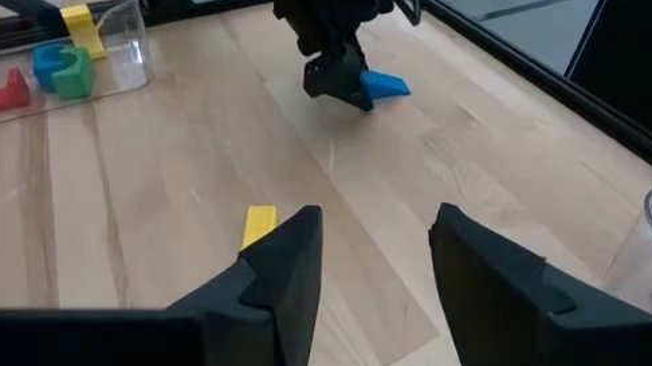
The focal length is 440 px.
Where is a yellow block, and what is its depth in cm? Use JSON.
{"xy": [77, 16], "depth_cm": 51.6}
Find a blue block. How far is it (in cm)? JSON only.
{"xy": [384, 85], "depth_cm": 50.8}
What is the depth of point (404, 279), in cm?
33.9
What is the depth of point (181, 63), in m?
0.56
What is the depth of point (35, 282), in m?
0.33
